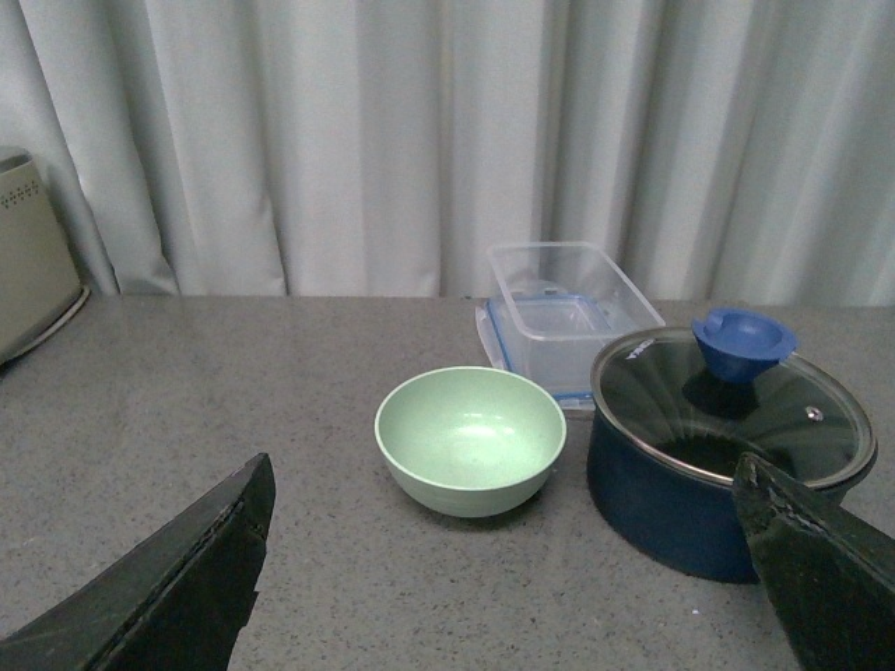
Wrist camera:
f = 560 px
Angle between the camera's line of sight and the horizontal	30°
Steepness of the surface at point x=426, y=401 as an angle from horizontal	69°
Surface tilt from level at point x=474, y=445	21°
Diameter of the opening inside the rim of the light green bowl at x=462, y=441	0.129 m
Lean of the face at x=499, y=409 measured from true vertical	29°
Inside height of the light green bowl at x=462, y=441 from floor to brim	0.053 m
